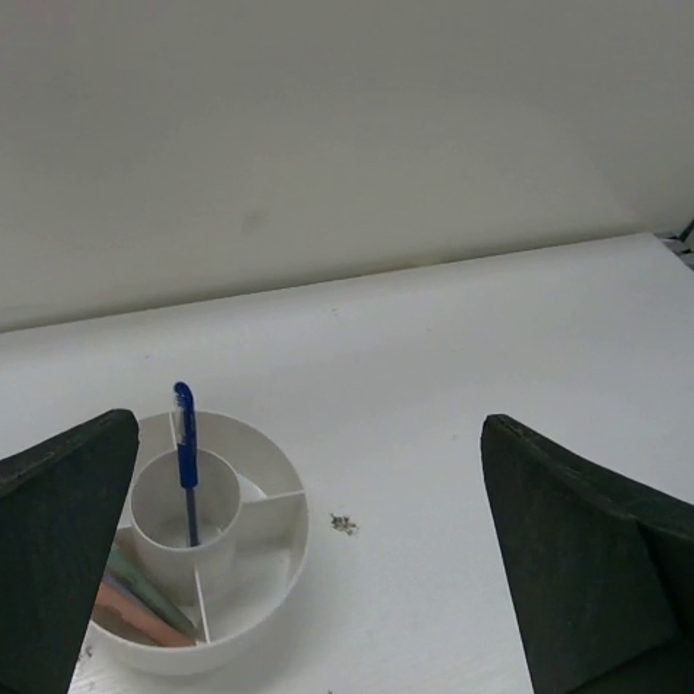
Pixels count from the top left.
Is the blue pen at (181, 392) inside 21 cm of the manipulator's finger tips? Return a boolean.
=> True
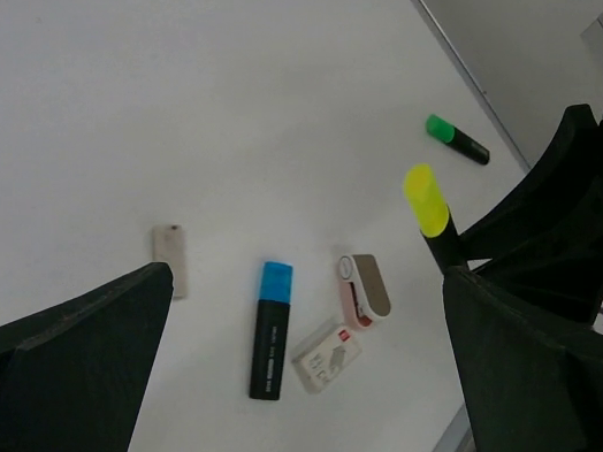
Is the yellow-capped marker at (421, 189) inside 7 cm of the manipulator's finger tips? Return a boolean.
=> False
